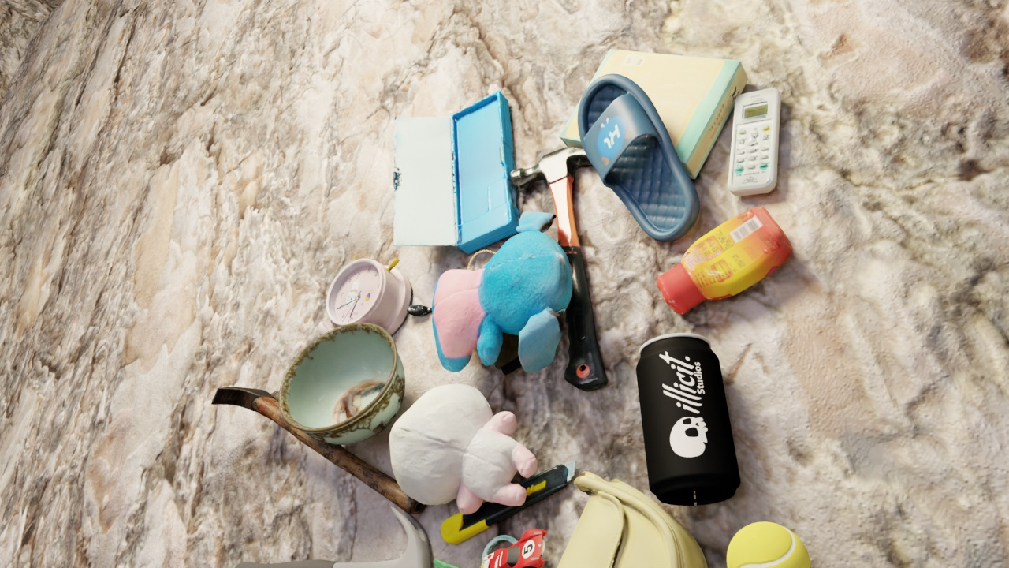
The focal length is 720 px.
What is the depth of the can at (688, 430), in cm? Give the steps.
Endpoints: (673, 333), (698, 505)
Real size ≈ 16.3 cm
Size in pixels = √((698 − 673)² + (505 − 333)²) = 174 px
Depth = focal length × real size ÷ size in pixels = 720 × 16.3 ÷ 174 = 67.4 cm
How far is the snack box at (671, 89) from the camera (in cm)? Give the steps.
Endpoints: (591, 78), (730, 114)
Real size ≈ 17.7 cm
Size in pixels = √((730 − 591)² + (114 − 78)²) = 144 px
Depth = focal length × real size ÷ size in pixels = 720 × 17.7 ÷ 144 = 88.5 cm
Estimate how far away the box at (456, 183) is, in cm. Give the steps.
Endpoints: (473, 104), (472, 252)
Real size ≈ 21.0 cm
Size in pixels = √((473 − 472)² + (252 − 104)²) = 148 px
Depth = focal length × real size ÷ size in pixels = 720 × 21.0 ÷ 148 = 102.2 cm
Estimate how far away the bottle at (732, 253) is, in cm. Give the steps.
Endpoints: (665, 301), (780, 227)
Real size ≈ 14.1 cm
Size in pixels = √((780 − 665)² + (301 − 227)²) = 137 px
Depth = focal length × real size ÷ size in pixels = 720 × 14.1 ÷ 137 = 74.1 cm
